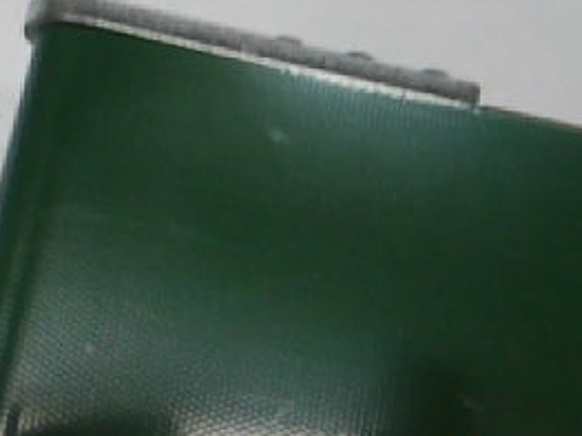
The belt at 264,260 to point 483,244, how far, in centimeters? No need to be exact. The distance is about 4 cm.
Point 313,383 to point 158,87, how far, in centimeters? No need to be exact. The distance is about 6 cm.
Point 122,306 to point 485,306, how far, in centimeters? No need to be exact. The distance is about 6 cm.
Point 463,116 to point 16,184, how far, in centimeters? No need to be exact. The distance is about 8 cm.
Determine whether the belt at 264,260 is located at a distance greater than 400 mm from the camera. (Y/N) N
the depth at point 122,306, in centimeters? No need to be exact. 18 cm, roughly.
